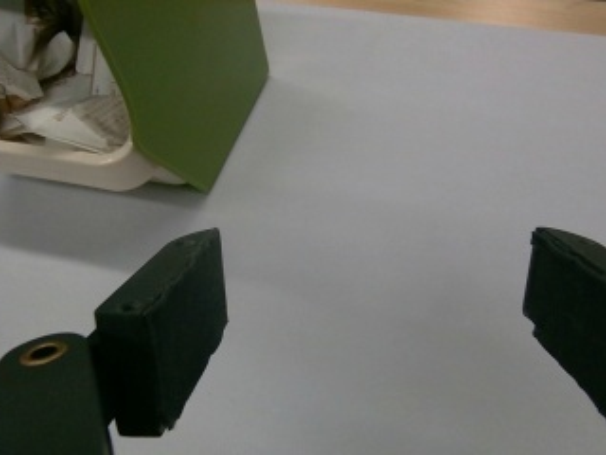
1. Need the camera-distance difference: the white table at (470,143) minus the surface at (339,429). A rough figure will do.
3 inches.
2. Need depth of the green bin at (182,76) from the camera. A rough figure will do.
8 inches.
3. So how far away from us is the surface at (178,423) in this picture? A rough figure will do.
7 inches.
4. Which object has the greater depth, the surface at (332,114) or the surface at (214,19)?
The surface at (332,114).
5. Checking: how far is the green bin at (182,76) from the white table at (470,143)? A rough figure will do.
7 inches.
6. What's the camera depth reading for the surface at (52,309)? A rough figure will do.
9 inches.
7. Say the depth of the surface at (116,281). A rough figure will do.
9 inches.
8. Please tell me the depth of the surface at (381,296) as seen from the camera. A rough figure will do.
8 inches.
